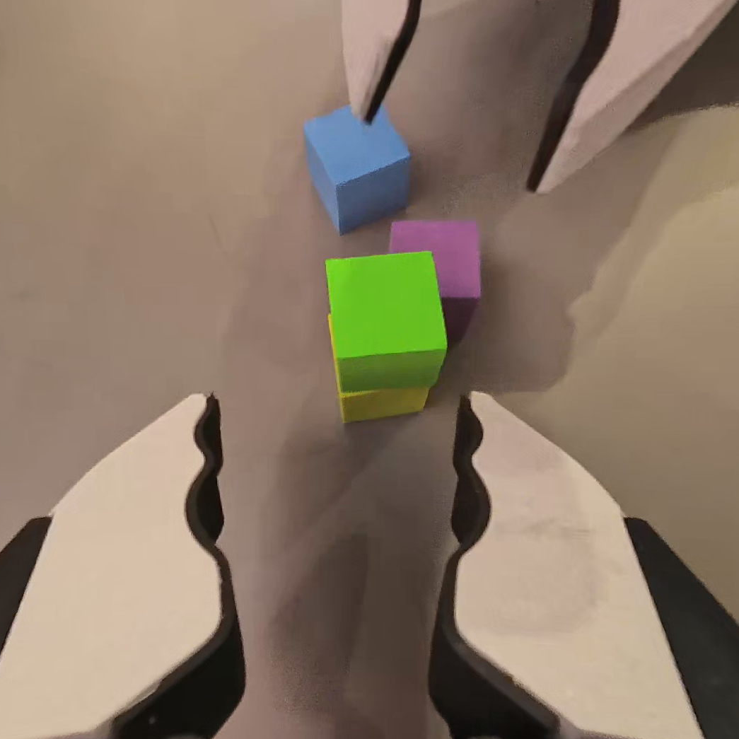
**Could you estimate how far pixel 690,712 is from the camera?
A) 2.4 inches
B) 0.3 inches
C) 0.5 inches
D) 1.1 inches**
A

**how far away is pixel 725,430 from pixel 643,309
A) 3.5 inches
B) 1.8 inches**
B

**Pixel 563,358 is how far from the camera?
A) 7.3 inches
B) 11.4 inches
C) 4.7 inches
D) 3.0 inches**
A

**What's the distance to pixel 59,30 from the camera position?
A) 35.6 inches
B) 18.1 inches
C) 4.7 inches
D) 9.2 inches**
D

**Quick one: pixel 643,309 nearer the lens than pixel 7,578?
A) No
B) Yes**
A

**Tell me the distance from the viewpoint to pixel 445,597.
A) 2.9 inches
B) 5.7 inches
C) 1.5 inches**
A

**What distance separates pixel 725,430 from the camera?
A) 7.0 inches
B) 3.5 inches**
A

